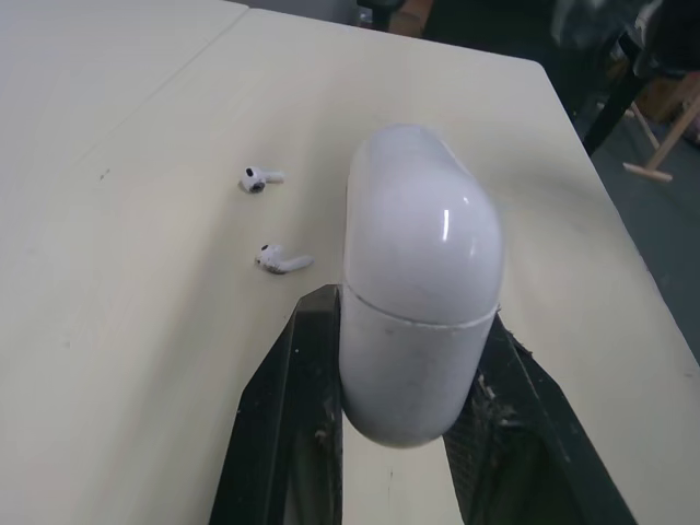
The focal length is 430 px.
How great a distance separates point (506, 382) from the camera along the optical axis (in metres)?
0.062

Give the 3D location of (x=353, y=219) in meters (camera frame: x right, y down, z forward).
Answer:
(0.000, -0.006, 0.064)

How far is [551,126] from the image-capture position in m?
0.450

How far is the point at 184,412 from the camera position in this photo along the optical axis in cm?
17.7

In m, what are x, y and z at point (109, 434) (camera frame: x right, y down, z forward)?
(-0.094, 0.067, 0.167)

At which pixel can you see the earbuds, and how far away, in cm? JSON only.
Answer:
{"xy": [260, 178], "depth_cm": 27.8}

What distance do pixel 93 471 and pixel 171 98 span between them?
29.3cm

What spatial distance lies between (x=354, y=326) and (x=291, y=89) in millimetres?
384

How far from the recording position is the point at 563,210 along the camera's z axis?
0.338 metres

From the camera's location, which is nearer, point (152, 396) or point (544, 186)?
point (152, 396)

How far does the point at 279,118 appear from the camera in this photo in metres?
0.357

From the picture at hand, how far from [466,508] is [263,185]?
243 mm

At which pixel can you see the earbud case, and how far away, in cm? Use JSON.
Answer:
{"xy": [421, 296], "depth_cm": 5.6}

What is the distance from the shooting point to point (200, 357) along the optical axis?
19.6 cm

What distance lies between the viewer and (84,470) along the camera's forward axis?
0.157 metres

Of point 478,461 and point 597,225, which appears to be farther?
point 597,225

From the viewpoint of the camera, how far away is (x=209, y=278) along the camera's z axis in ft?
0.747

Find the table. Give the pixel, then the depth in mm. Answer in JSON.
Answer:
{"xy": [132, 329], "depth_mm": 200}

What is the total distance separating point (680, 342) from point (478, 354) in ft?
0.861

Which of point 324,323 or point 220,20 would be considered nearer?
point 324,323
